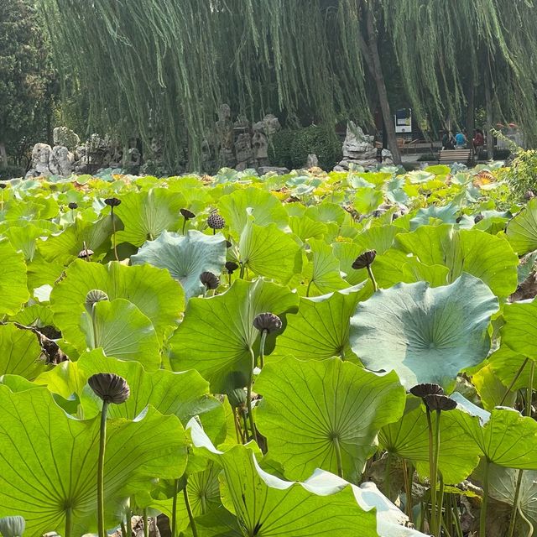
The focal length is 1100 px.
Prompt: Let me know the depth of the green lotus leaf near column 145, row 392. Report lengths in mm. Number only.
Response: 2864

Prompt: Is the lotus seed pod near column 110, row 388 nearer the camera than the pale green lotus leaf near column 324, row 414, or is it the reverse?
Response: lotus seed pod

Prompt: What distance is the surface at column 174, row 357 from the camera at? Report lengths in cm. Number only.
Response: 332.9

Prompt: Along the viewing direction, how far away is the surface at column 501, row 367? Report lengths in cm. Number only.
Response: 350.8

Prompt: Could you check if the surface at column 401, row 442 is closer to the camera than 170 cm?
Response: No.

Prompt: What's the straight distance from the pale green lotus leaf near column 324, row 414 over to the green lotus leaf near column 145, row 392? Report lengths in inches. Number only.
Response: 18.6

